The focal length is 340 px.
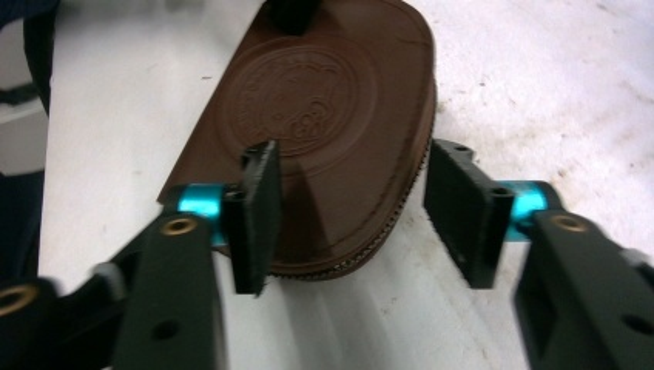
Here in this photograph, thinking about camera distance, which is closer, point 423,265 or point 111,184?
point 423,265

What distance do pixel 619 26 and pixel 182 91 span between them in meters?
0.226

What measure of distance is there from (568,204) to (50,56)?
312mm

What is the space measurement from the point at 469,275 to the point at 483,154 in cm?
7.4

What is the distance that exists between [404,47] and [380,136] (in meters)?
0.032

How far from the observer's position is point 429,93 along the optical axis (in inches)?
3.86

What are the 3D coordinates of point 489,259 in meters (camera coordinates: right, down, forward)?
(0.037, 0.017, 0.076)

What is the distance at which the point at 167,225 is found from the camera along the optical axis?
69 millimetres

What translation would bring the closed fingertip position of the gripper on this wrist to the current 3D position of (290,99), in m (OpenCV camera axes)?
(-0.021, -0.035, 0.001)

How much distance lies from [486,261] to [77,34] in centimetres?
28.3

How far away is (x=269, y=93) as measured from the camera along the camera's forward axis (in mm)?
119

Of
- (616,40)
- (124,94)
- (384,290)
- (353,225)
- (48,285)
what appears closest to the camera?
(48,285)

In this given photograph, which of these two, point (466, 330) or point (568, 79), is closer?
point (466, 330)

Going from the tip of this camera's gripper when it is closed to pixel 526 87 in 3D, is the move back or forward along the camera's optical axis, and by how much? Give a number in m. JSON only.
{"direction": "forward", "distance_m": 0.041}

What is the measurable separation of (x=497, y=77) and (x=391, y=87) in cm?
8.6

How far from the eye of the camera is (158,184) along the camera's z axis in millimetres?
152

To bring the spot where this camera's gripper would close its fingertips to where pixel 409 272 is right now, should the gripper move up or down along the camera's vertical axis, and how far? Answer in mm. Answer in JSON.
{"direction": "down", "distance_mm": 24}

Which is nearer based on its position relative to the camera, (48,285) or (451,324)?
(48,285)

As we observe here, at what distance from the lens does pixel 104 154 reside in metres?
0.166

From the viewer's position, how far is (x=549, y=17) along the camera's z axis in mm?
175

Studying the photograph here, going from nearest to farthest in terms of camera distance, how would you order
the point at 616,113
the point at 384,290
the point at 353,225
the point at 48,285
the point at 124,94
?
1. the point at 48,285
2. the point at 353,225
3. the point at 384,290
4. the point at 616,113
5. the point at 124,94

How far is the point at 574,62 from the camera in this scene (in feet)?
0.516

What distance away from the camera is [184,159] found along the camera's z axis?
0.122m

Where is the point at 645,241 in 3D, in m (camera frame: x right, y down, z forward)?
(0.107, 0.019, 0.112)

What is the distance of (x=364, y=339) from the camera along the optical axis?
0.107 m

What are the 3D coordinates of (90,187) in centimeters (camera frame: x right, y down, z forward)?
(-11.1, 0.1, 15.6)

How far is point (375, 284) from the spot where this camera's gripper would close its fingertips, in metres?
0.029
